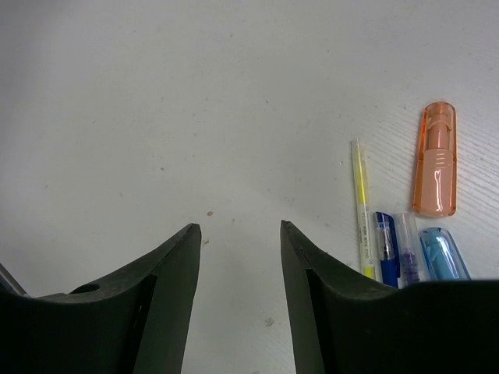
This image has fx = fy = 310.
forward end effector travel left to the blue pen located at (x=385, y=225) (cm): 4.7
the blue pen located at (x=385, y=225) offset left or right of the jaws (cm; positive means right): +10.7
